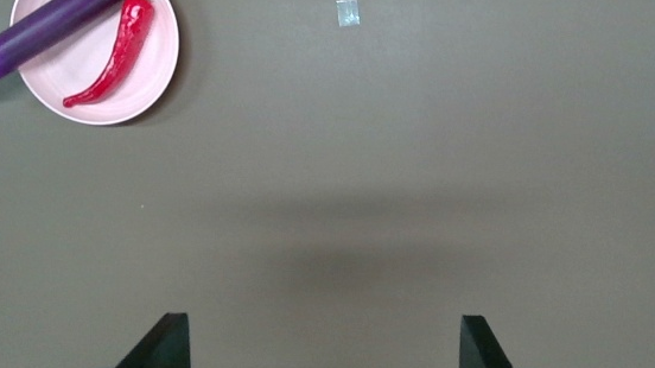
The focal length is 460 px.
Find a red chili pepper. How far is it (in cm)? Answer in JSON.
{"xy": [137, 13], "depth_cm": 52.1}
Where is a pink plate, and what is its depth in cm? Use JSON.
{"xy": [71, 64], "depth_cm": 55.3}
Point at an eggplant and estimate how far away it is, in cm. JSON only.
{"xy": [84, 1], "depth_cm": 51.0}
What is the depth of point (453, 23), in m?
0.54
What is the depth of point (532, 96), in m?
0.55
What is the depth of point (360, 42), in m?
0.54
